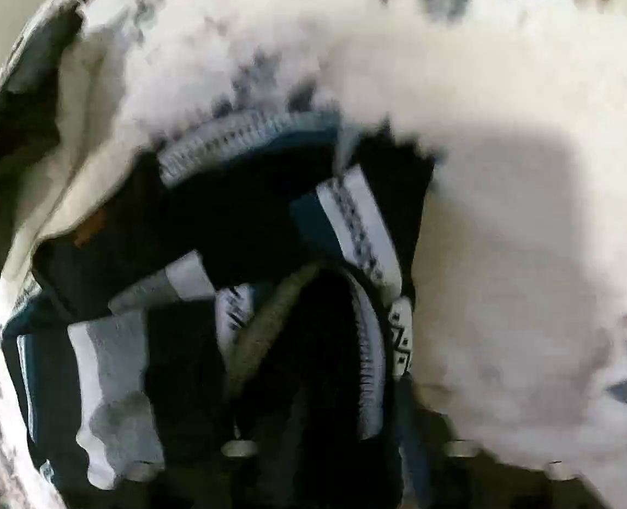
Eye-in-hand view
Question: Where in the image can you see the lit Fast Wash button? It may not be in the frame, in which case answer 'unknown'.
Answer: unknown

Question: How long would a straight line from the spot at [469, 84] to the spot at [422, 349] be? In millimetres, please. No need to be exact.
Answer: About 156 millimetres.

